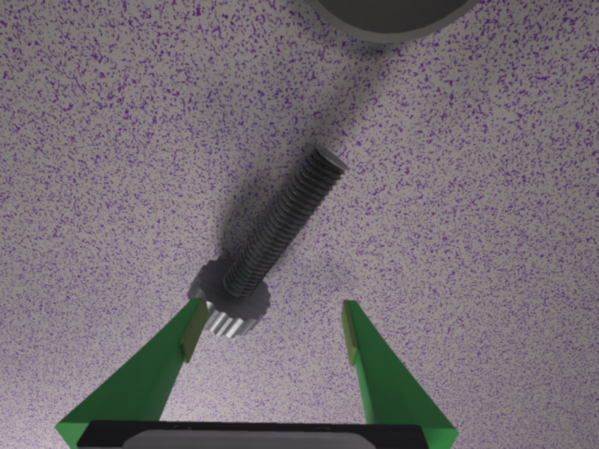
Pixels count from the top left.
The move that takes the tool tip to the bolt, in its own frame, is 7 millimetres left, 15 millimetres up and 24 millimetres forward.
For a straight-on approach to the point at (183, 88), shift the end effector 48 millimetres left and 91 millimetres up.
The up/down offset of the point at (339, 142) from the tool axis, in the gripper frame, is 65 millimetres up.
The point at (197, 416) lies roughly 233 millimetres from the fingertips.
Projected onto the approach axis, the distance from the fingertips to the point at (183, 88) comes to 59 millimetres.
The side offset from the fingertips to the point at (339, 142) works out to 33 millimetres right.
